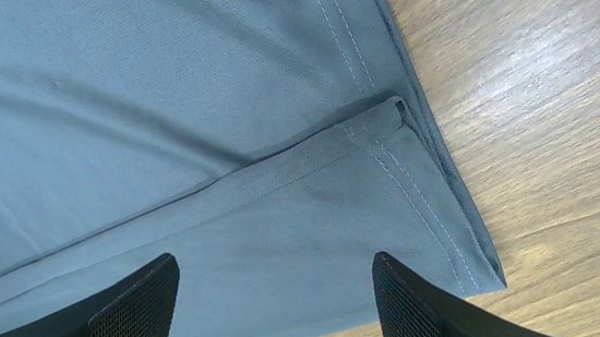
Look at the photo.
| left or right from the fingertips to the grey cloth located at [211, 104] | Left |
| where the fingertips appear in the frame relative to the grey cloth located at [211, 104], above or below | Below |
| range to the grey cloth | 211 millimetres |
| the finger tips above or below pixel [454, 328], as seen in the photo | Above |
